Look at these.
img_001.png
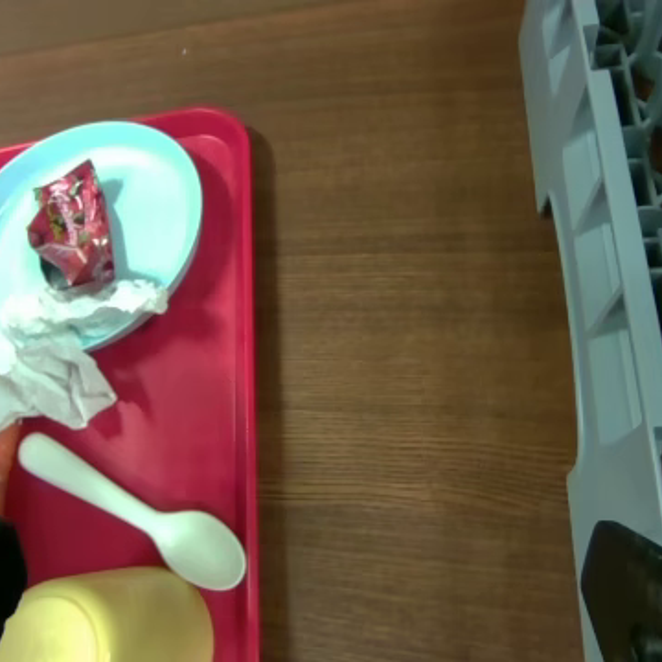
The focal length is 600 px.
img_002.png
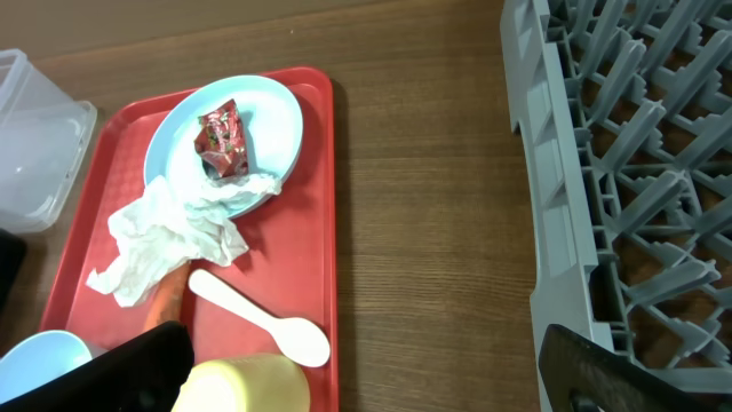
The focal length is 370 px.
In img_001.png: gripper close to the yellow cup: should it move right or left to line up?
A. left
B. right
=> A
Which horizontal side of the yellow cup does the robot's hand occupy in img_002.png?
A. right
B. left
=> A
